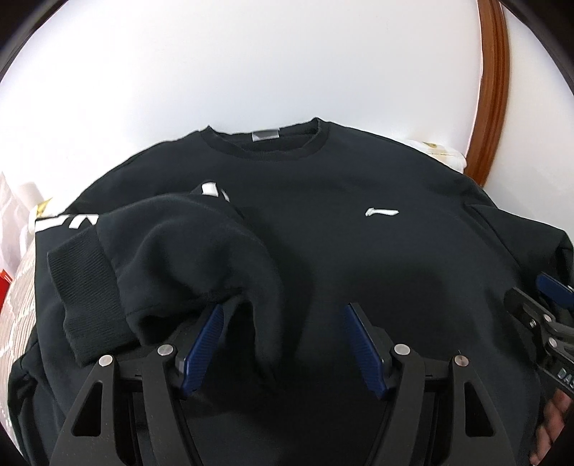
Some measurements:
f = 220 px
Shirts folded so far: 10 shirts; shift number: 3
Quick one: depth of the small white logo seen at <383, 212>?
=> 21.7 centimetres.
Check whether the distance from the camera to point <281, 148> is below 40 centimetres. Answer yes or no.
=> Yes.
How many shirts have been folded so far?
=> 10 shirts
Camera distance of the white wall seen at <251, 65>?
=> Estimated at 22.8 centimetres.
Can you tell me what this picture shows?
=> A dark garment with a small white mark on its front is spread out and partly folded, with a white wall behind it and a strip of brown wood at the upper right.
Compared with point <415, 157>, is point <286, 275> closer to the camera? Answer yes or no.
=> Yes.
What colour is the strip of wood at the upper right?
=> The strip of wood is brown.
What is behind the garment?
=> A white wall is behind the garment.
